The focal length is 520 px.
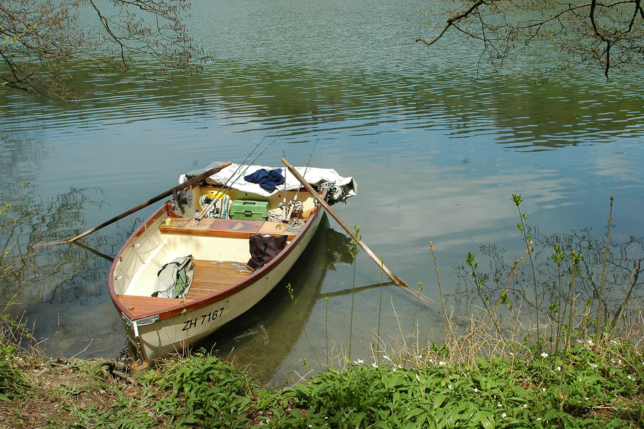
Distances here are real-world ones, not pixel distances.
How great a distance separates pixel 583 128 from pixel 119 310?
49.3 ft

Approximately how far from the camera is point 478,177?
1272cm

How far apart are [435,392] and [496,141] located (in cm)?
1240

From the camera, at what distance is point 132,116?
18438mm

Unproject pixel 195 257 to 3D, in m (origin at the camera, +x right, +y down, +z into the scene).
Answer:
(-2.08, 0.71, 8.57)

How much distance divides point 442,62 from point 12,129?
61.5 feet

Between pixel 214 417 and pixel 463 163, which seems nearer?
pixel 214 417

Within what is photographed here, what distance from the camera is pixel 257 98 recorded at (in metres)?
20.2

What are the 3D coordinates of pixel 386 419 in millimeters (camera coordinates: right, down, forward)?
(456, 1457, 3715)

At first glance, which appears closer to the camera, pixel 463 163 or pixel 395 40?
pixel 463 163

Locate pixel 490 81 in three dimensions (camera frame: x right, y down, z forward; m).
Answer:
(7.15, -5.66, 22.19)

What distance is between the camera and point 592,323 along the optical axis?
6.59 metres

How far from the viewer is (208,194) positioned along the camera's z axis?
34.2ft

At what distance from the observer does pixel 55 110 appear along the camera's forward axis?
63.7 feet

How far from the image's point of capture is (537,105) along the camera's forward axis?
18.5 metres

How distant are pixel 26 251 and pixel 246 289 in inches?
196

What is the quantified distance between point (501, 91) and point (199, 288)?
54.8 ft

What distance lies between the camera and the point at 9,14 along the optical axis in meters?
6.43

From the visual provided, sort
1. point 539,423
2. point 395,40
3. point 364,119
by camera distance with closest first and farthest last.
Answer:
point 539,423 < point 364,119 < point 395,40

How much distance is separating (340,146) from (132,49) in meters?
8.68

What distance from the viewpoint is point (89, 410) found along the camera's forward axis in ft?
13.3

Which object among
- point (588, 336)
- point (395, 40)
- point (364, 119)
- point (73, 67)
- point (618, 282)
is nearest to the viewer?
point (588, 336)
